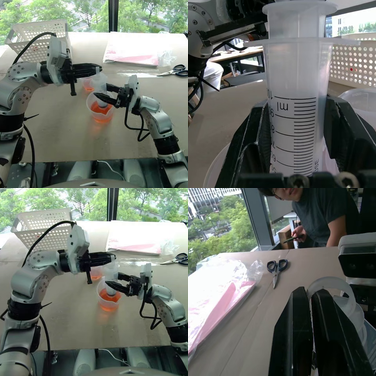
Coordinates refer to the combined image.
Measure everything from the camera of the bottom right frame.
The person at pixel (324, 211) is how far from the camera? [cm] ~78.9 centimetres.
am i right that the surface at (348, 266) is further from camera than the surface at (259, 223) No.
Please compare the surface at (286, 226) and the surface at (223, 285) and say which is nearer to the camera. The surface at (223, 285).
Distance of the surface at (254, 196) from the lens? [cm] ~100.5 centimetres.
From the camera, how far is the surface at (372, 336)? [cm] ~12.3 centimetres.
